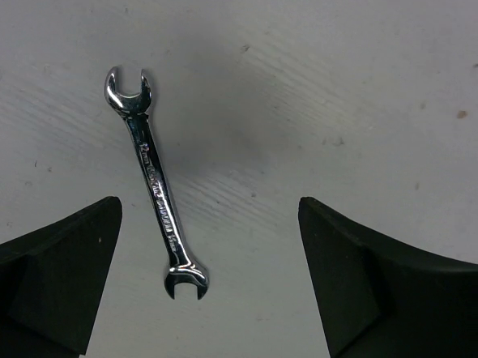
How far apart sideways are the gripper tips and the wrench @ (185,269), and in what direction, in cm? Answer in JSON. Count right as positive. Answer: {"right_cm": -1.7}
